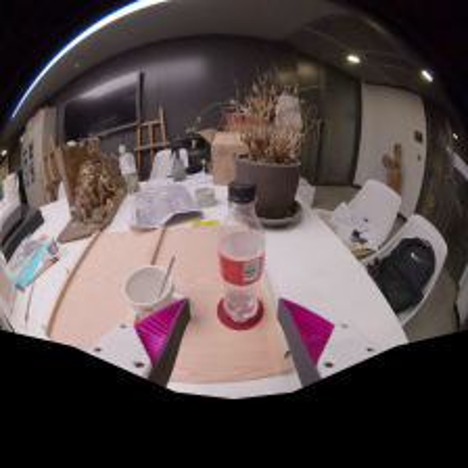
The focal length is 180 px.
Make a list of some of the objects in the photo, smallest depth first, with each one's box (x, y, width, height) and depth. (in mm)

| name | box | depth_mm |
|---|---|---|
| plastic bottle | [219, 180, 46, 142] | 200 |
| white mug | [123, 265, 61, 55] | 298 |
| wooden board | [48, 226, 244, 156] | 300 |
| red round coaster | [217, 299, 46, 31] | 312 |
| bronze statue | [58, 140, 69, 102] | 625 |
| cardboard box | [211, 132, 38, 54] | 803 |
| plastic bottle | [171, 146, 15, 36] | 954 |
| white chair | [349, 180, 52, 67] | 998 |
| white chair | [148, 148, 40, 32] | 1622 |
| wooden easel | [134, 109, 35, 71] | 2058 |
| white chair | [297, 178, 18, 31] | 2111 |

